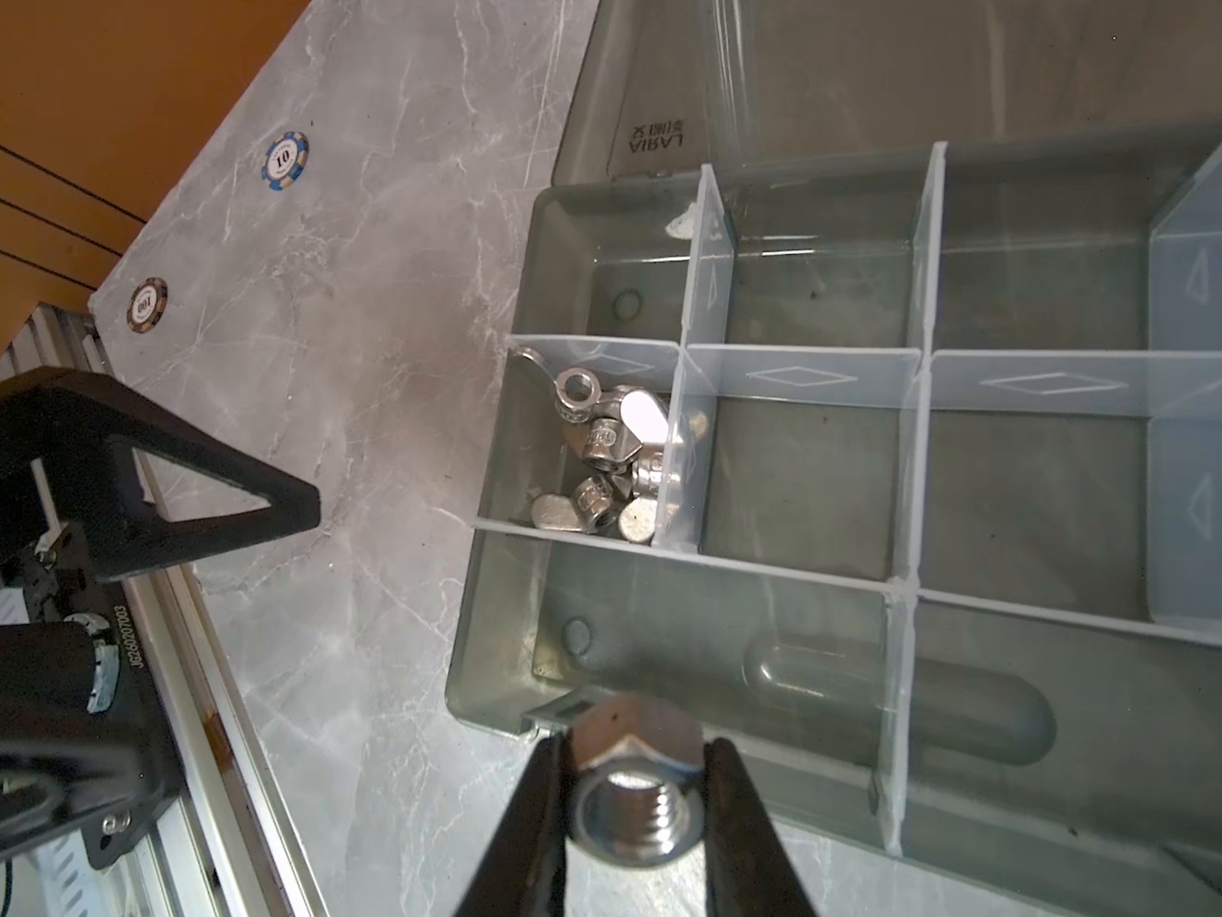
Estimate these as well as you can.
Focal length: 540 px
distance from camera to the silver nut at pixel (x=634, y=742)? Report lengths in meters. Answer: It's 0.085 meters away.
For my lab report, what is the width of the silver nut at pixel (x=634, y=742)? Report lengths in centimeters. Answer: roughly 2.0 centimeters
